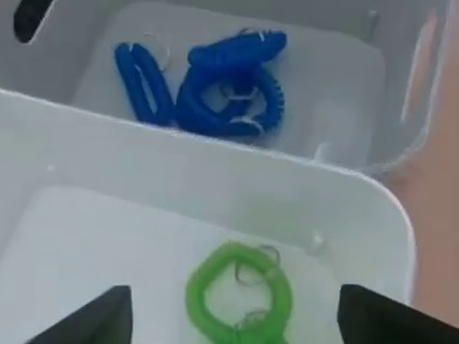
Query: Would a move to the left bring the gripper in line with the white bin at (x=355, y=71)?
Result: no
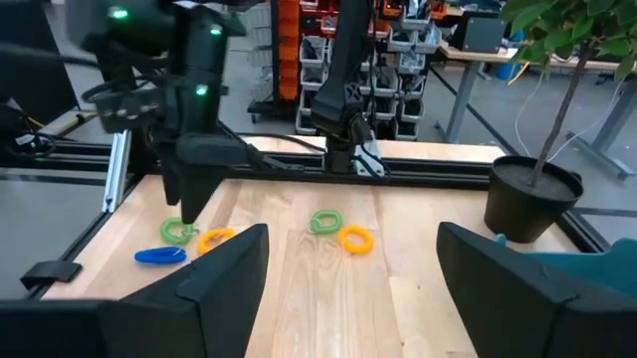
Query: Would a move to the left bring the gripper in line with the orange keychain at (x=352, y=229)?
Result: no
